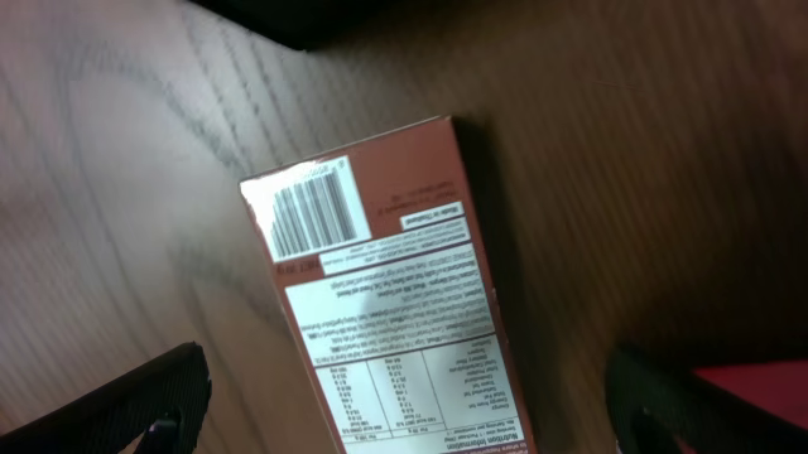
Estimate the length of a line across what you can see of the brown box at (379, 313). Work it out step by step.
Actual size ≈ 7.6 cm
Opposite edges: (294, 336), (492, 284)
Apparent size = √((492 - 294)² + (336 - 284)²) = 205 px
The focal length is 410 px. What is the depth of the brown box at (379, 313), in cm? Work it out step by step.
Distance from the camera = focal length · actual size / apparent size = 410 · 7.6 / 205 = 15.2 cm
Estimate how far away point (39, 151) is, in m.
0.172
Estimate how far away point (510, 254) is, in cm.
15.9
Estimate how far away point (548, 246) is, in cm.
15.6
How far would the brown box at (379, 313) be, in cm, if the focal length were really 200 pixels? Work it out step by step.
Distance from the camera = focal length · actual size / apparent size = 200 · 7.6 / 205 = 7.4 cm
